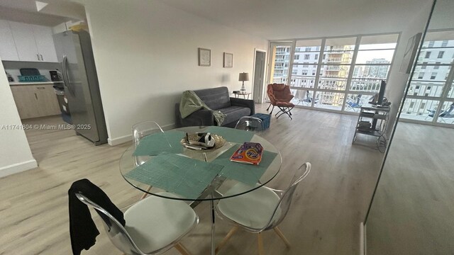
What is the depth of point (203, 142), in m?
1.576
